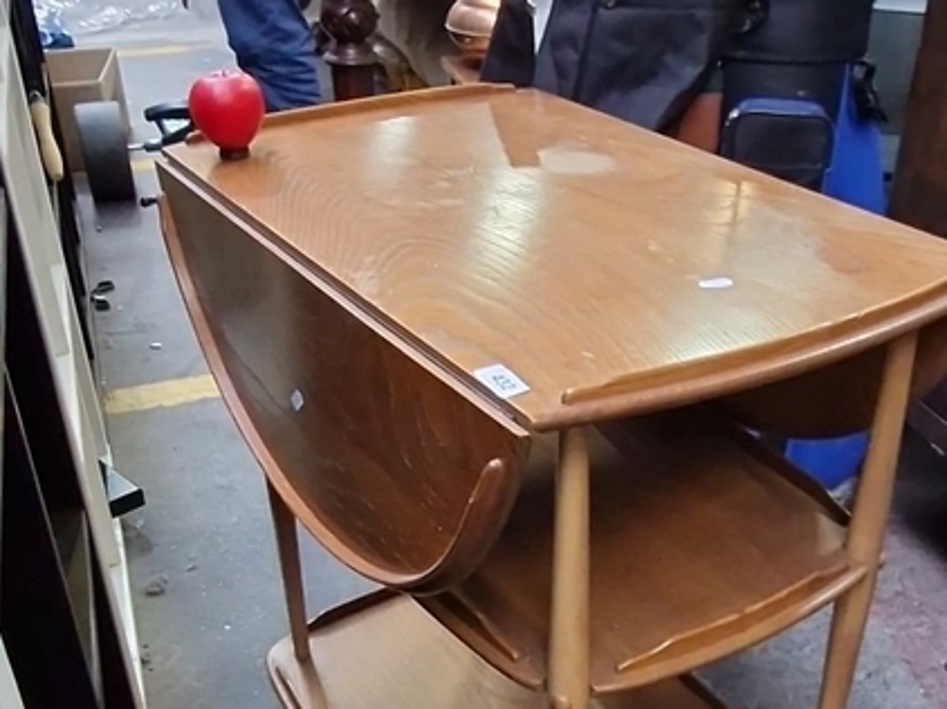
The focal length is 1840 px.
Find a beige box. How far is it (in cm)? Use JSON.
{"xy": [84, 86], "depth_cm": 372.9}
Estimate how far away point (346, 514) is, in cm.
165.9
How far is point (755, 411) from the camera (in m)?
1.804
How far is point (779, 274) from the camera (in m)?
1.524
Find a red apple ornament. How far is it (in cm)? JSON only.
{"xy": [227, 111], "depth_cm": 175.0}
